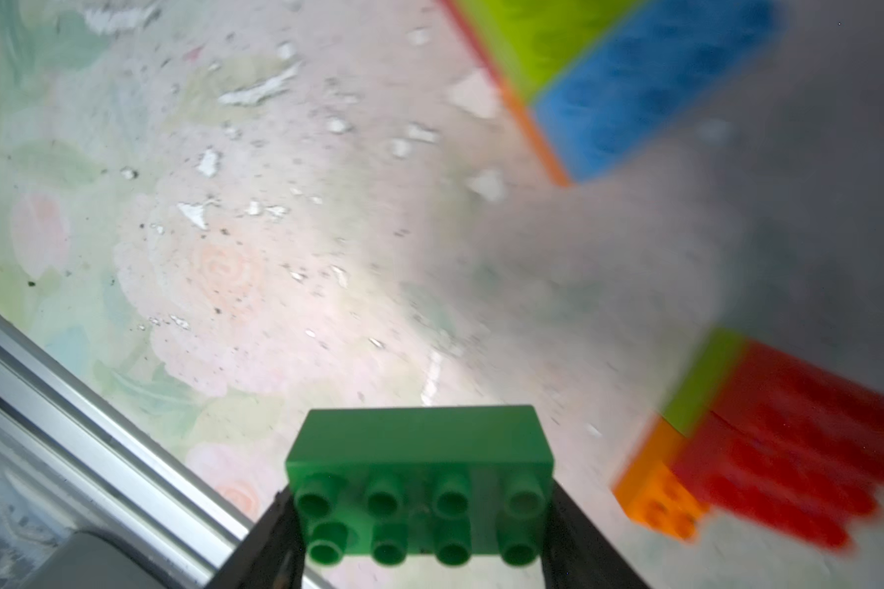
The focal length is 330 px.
the metal rail side relative to gripper (left/right) - left
the dark green lego brick distance (gripper tips) - 0.023 m
